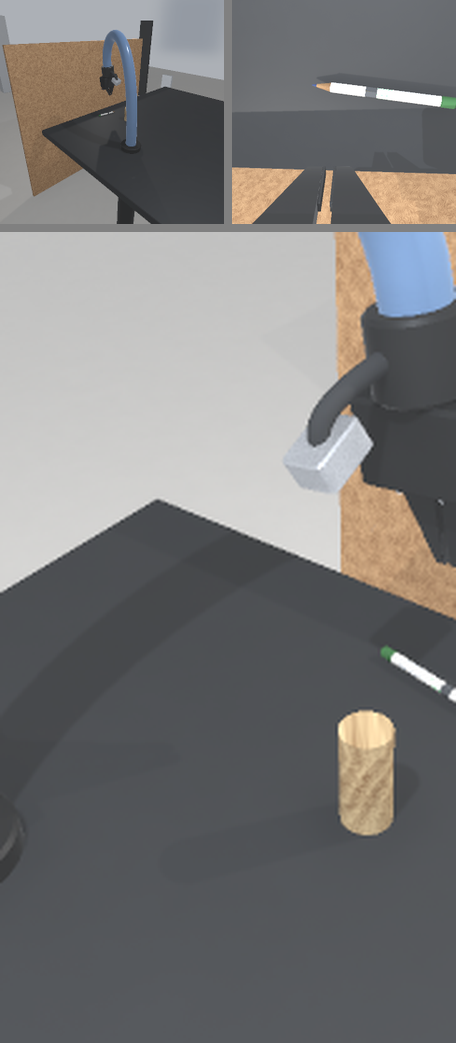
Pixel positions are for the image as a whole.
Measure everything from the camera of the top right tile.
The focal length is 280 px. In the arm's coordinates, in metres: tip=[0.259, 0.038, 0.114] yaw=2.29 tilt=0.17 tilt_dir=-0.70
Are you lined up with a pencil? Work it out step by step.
Pencil: at (389, 94)
Spot straight below the gripper: (366, 75)
Gap right in the image ≈ 0.020 m
Gap up in the image ≈ -0.012 m
Image right, in the arm's axes = (cos(yaw), sin(yaw)) = (cos(2.29), sin(2.29)) = (-0.659, 0.752)
Image up, in the arm's axes = (-sin(yaw), cos(yaw)) = (-0.752, -0.659)
Move = gap right * image right + gap up * image up = 0.020 * (-0.659, 0.752) + (-0.012) * (-0.752, -0.659) = (-0.004, 0.023) m
Goal = tip + move = (0.259, 0.038) + (-0.004, 0.023) = (0.255, 0.061) m
Length of the move = sqrt((-0.004)^2 + 0.023^2) = 0.023 m
Lined up (within 0.02 m)? 0.023 >= 0.02, so no
